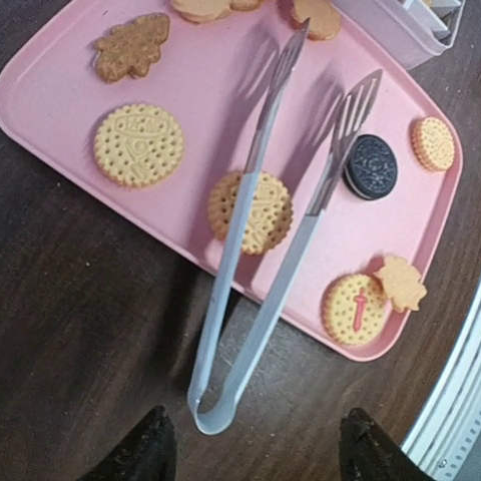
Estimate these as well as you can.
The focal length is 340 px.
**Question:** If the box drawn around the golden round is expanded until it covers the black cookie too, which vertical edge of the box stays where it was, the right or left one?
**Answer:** left

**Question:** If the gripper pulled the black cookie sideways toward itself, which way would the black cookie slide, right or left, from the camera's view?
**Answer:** left

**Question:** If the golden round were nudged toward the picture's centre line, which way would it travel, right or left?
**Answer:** right

